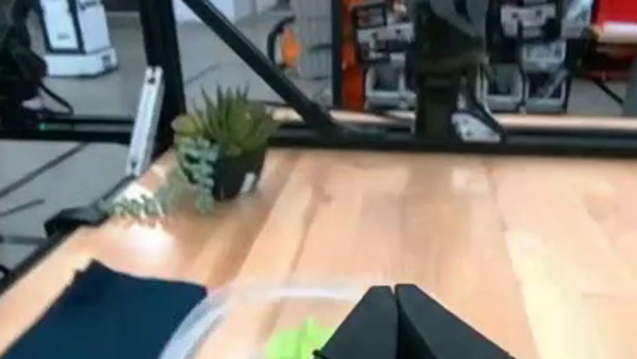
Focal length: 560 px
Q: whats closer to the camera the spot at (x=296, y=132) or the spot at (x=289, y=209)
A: The spot at (x=289, y=209)
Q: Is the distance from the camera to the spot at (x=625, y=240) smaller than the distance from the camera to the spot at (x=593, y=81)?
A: Yes
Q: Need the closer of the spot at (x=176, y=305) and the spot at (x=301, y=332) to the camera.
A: The spot at (x=301, y=332)
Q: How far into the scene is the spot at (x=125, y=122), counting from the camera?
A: 78.6 centimeters
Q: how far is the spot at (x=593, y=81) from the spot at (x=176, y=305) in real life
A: 368.9 centimeters
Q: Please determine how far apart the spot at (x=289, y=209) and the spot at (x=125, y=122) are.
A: 34.1 centimeters
